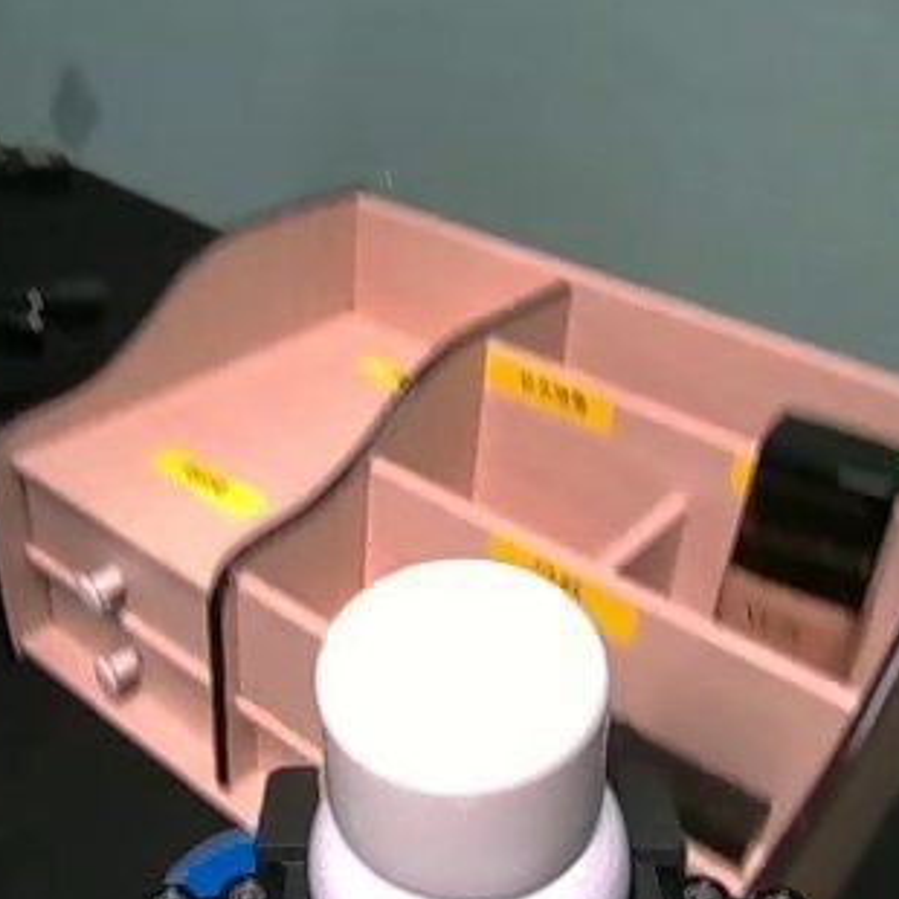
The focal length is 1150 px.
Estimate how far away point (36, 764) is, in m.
0.379
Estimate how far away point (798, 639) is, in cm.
31.2
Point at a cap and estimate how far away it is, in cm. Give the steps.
Pixel: (462, 674)
Opposite edges: (323, 730), (604, 730)
Size in pixels = 604 - 323 = 281 px
Physical size ≈ 3.1 cm
Depth = focal length × physical size / size in pixels = 1150 × 3.1 / 281 = 12.7 cm
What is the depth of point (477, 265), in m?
0.445
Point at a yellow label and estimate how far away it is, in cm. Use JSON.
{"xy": [178, 465], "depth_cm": 38.9}
